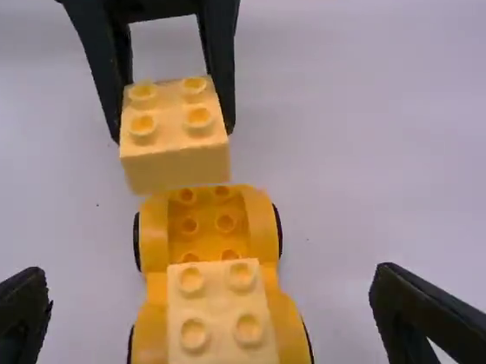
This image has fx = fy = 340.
Question: To reach the fixed block at column 174, row 147 in this image, which way should the dark wheel at column 276, row 214 go vertically? Answer in JSON.
Answer: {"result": "up"}

Question: Which is it for the fixed block at column 174, row 147 to reach the dark wheel at column 276, row 214: farther from the camera, or closer to it? Answer in JSON.
Answer: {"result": "farther"}

Question: Left or right: which way does the dark wheel at column 276, row 214 travel to reach the fixed block at column 174, row 147 in this shot? Answer in JSON.
Answer: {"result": "left"}

Question: Is the fixed block at column 174, row 147 over 15 mm wide? Answer in JSON.
Answer: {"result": true}

